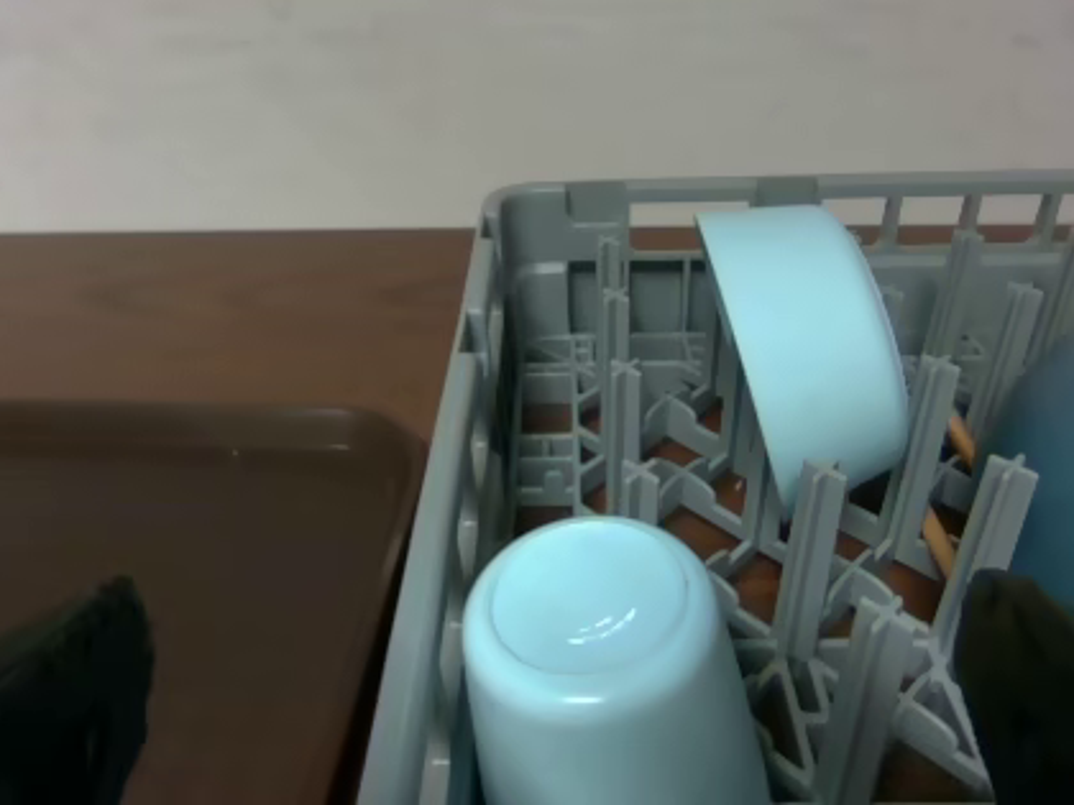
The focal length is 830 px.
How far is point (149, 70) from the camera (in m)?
0.577
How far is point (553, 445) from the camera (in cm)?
37.0
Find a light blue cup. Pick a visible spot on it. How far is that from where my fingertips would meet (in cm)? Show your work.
Where the fingertips would meet: pixel (532, 645), depth ≈ 9.5 cm
Light blue cup: pixel (607, 693), depth ≈ 15.9 cm
Forward = object depth - fingertip depth = 15.9 - 9.5 = 6.4 cm
Right of the fingertips ≈ 1.4 cm
Down from the fingertips ≈ 3.3 cm
Straight-line distance = √(forward² + right² + down²) = √(6.4² + 1.4² + 3.3²) = 7.3 cm
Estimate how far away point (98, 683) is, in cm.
8.4
